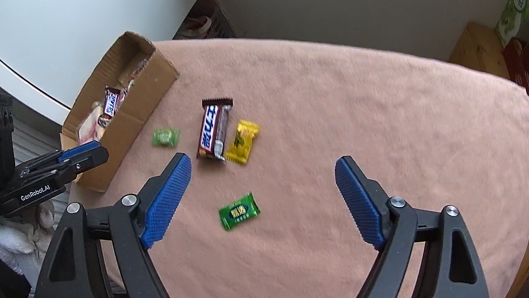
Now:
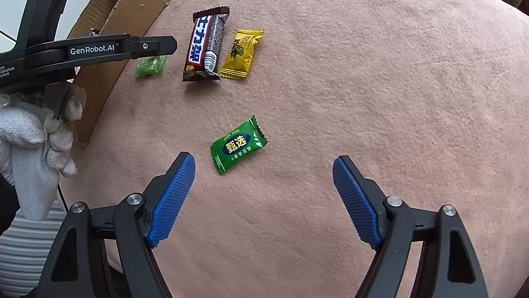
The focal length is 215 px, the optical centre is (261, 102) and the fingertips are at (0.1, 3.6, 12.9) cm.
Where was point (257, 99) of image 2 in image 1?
[253, 179]
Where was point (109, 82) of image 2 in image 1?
[126, 142]
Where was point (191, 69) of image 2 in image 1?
[203, 152]
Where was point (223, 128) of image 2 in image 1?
[228, 198]
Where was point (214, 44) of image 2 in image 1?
[221, 133]
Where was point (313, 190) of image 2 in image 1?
[291, 244]
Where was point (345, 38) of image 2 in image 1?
[323, 134]
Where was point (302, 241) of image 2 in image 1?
[283, 276]
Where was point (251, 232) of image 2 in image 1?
[247, 269]
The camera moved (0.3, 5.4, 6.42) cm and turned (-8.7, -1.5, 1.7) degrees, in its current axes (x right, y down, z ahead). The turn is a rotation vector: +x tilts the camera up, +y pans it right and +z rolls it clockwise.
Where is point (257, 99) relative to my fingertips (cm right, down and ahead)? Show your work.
Same point in image 1: (253, 179)
Lens distortion: too large to triangulate
Depth by eye ≈ 17.8 cm
Right of the camera = (x - centre x) × depth / focal length = (257 - 261) × 17.8 / 215 = -0.3 cm
Down from the camera = (y - centre y) × depth / focal length = (99 - 102) × 17.8 / 215 = -0.2 cm
From the fingertips = (right, down, depth) - fingertips = (-0.3, -0.2, 17.8) - (0.1, 3.6, 12.9) = (-0.4, -3.8, 4.9) cm
Between the fingers? no
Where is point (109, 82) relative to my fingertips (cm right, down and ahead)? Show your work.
Same point in image 1: (126, 142)
Lens distortion: too large to triangulate
Depth by eye ≈ 23.8 cm
Right of the camera ≈ -20.7 cm
Down from the camera ≈ -2.7 cm
From the fingertips = (right, down, depth) - fingertips = (-20.7, -2.7, 23.8) - (0.1, 3.6, 12.9) = (-20.8, -6.3, 10.9) cm
Between the fingers? no
